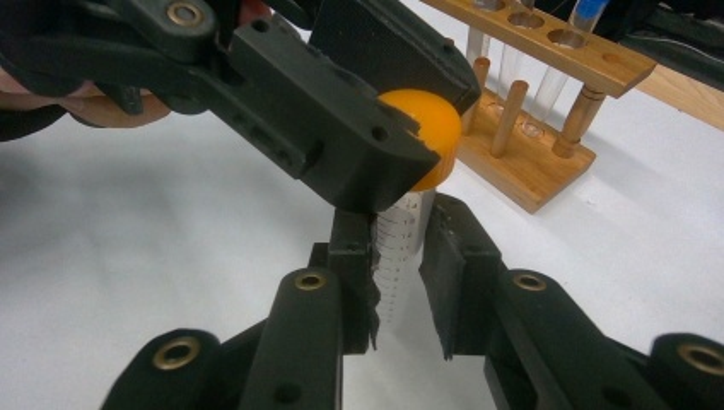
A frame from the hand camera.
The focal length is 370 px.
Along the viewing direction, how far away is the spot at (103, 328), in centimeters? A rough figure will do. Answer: Measured from the camera, the spot at (103, 328) is 20 centimeters away.
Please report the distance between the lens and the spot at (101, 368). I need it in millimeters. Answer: Along the camera's viewing axis, the spot at (101, 368) is 188 millimeters out.
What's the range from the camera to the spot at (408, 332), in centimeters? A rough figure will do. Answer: The spot at (408, 332) is at a depth of 20 centimeters.
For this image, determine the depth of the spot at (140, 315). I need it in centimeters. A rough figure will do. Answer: Seen from the camera, the spot at (140, 315) lies at a depth of 20 centimeters.
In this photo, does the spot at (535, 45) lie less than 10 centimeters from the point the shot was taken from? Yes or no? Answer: no
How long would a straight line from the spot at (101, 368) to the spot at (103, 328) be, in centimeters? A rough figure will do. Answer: The real-world distance between the spot at (101, 368) and the spot at (103, 328) is approximately 2 centimeters.
